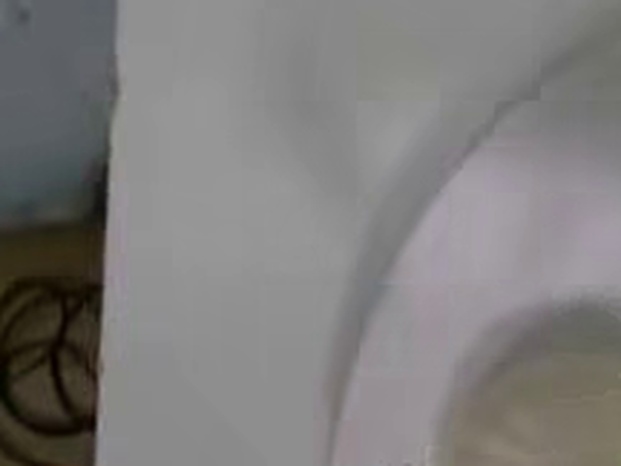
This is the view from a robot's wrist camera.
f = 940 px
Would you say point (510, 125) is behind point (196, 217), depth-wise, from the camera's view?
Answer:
no
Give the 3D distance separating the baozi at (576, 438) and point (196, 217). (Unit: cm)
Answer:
14.7 cm
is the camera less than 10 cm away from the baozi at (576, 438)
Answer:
no
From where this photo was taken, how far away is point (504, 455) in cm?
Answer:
30.3 cm
